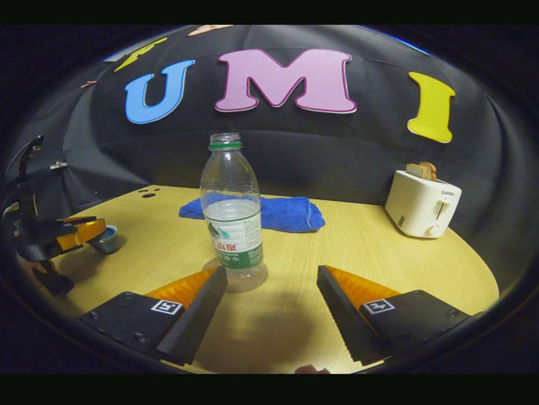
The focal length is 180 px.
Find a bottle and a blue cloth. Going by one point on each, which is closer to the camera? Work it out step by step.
Bottle: pixel (229, 184), depth ~ 16.7 cm
Blue cloth: pixel (290, 214), depth ~ 43.5 cm
Comparison: 16.7 < 43.5
Closer to the camera: bottle
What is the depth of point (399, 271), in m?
0.24
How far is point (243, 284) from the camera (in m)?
0.23
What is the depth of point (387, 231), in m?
0.37
